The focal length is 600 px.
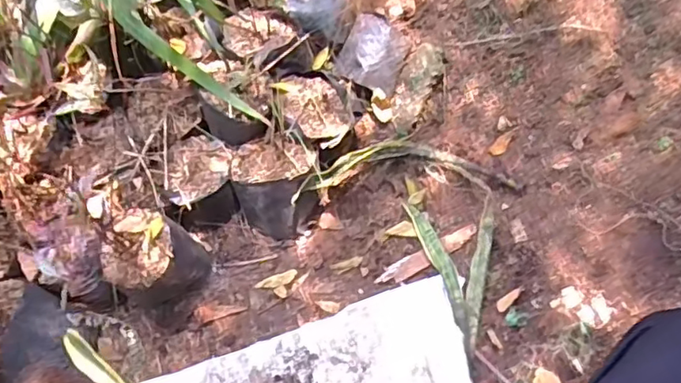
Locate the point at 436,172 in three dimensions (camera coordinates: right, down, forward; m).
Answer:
(0.140, -0.028, 0.873)

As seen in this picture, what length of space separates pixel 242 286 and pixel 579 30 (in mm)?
604

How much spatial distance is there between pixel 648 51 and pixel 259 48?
1.773 feet

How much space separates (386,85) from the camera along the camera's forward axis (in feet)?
2.864

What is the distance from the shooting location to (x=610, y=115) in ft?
2.708

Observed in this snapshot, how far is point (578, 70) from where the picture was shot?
0.848m

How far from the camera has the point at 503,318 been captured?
2.613 feet

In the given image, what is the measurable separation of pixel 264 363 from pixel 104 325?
0.225 meters

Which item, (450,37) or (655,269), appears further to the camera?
(450,37)

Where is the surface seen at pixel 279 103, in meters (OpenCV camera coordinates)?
(-0.084, -0.122, 0.823)

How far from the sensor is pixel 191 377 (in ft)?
2.500

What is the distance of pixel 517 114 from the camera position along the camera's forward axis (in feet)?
2.896

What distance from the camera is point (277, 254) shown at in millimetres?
871

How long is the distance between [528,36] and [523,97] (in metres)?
0.089

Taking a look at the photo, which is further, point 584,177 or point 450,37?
point 450,37

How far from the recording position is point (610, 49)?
0.832 m

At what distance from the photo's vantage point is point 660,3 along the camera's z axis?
82.1cm

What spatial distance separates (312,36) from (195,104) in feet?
0.651

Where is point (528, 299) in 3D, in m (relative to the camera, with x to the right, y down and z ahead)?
(0.252, 0.145, 0.800)

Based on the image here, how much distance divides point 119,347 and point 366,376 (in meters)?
0.339
